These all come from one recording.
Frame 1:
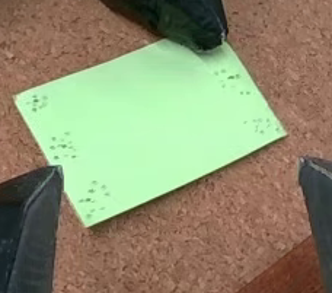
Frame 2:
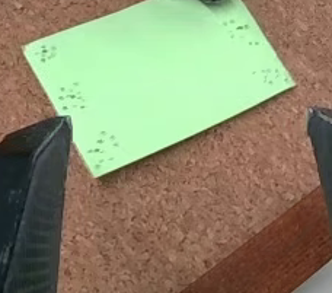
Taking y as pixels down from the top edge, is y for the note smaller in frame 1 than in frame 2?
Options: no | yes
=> no
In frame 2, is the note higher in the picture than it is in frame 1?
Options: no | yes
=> yes
